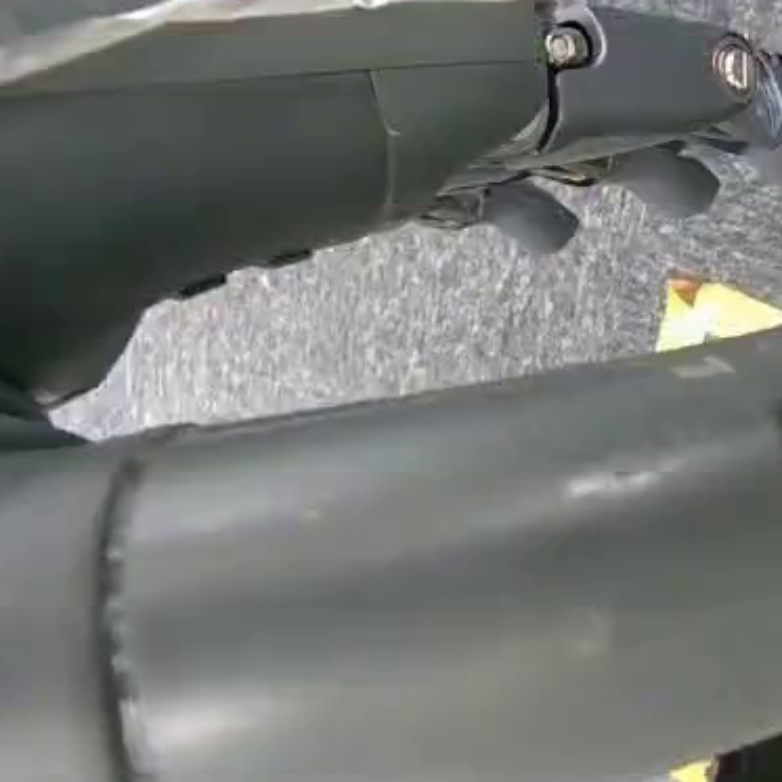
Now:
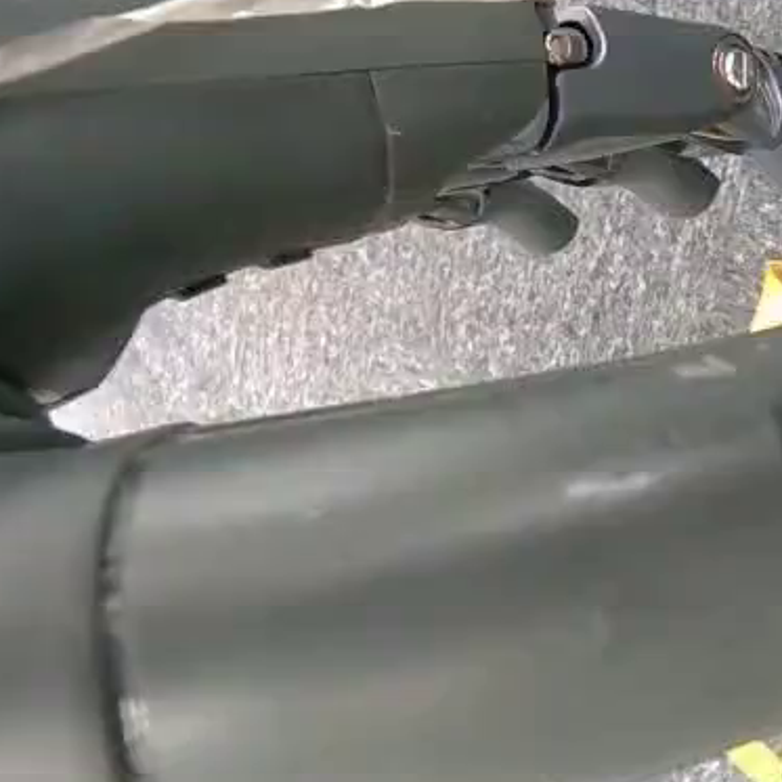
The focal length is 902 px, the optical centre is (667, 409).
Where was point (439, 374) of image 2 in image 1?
[348, 398]
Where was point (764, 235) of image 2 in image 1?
[664, 256]
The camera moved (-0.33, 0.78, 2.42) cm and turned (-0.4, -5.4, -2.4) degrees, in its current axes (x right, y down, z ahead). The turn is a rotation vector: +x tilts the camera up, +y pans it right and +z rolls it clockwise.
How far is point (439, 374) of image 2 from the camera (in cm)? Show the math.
Match in image 1: (348, 398)
Lens distortion: small
Corrected for the turn = (348, 398) rotated by (0.4, 5.4, 2.4) degrees = (442, 381)
Shift in y = 381 - 374 = 7 px, too small to triangulate
Estimated depth: about 101.1 cm
